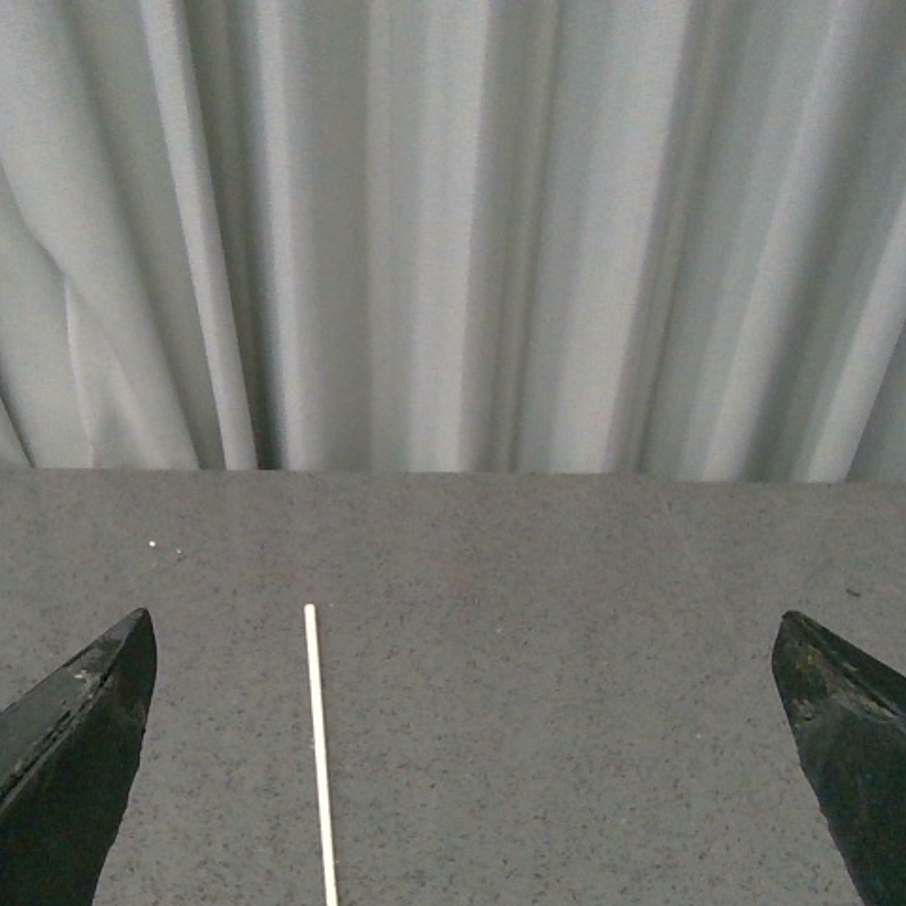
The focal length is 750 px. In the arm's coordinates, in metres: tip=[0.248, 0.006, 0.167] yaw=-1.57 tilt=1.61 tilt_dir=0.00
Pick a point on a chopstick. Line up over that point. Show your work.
Chopstick: pixel (319, 754)
Spot straight below the gripper: below the picture
Gap right in the picture ≈ -0.051 m
Gap up in the picture ≈ 0.216 m
Picture right, in the arm's axes = (cos(yaw), sin(yaw)) = (cos(-1.57), sin(-1.57)) = (0.001, -1.000)
Picture up, in the arm's axes = (-sin(yaw), cos(yaw)) = (1.000, 0.001)
Move = gap right × picture right + gap up × picture up = -0.051 × (0.001, -1.000) + 0.216 × (1.000, 0.001) = (0.216, 0.051) m
New position = tip + move = (0.248, 0.006) + (0.216, 0.051) = (0.464, 0.057) m
Distance to move = √(0.216² + 0.051²) = 0.222 m
Lined up before the move (within 0.02 m)? 0.222 ≥ 0.02, so no
